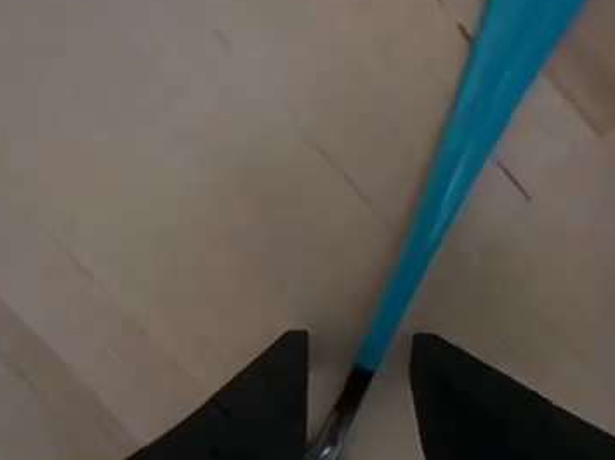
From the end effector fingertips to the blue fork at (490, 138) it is 2 inches.
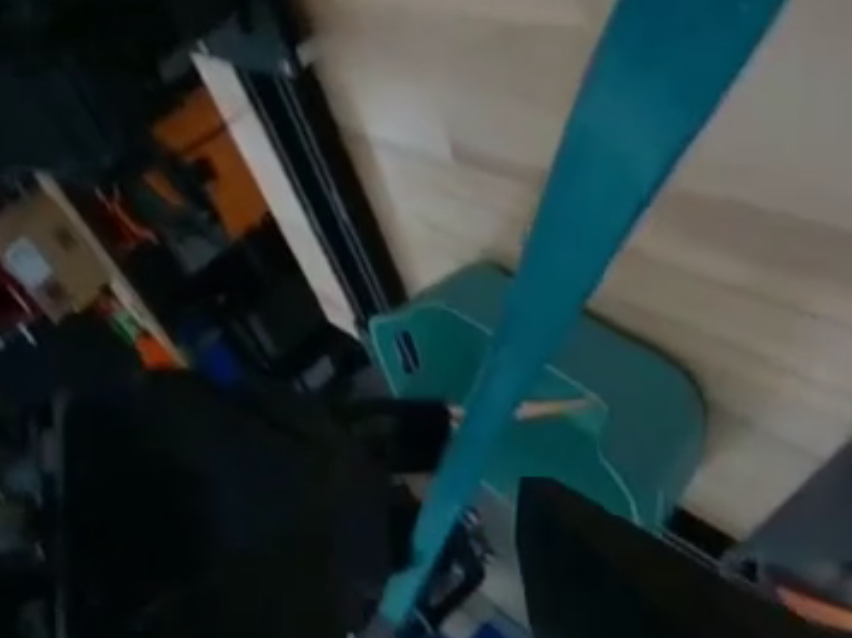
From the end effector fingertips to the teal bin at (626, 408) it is 12 inches.
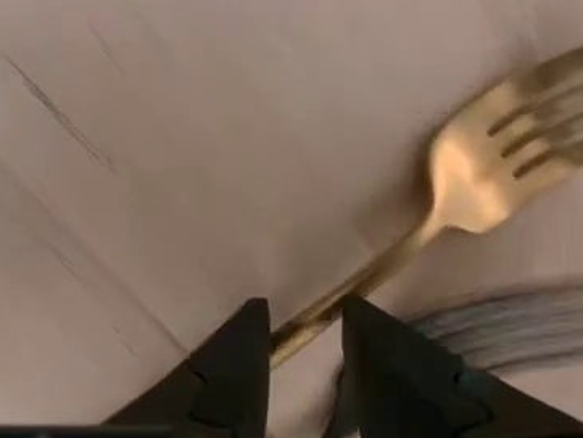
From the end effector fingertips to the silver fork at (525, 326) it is 2 inches.
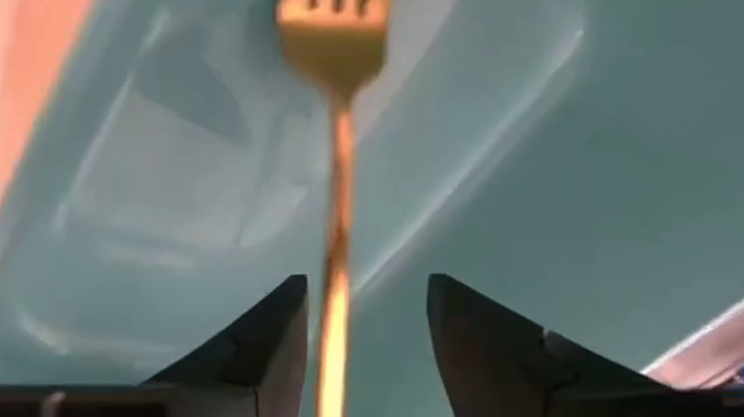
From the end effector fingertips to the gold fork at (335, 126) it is 2 inches.
